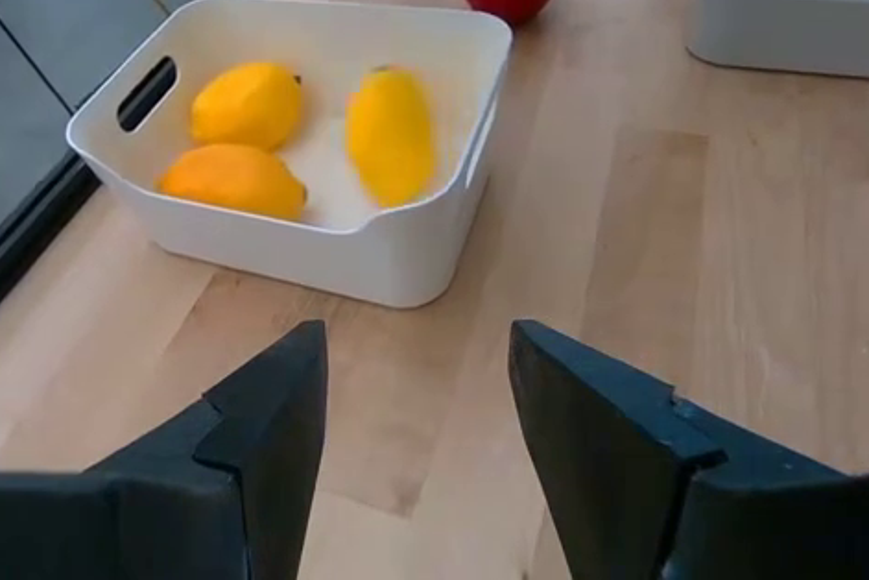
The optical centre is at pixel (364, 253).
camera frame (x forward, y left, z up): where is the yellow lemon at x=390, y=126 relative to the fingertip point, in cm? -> (20.1, -0.3, 8.5)
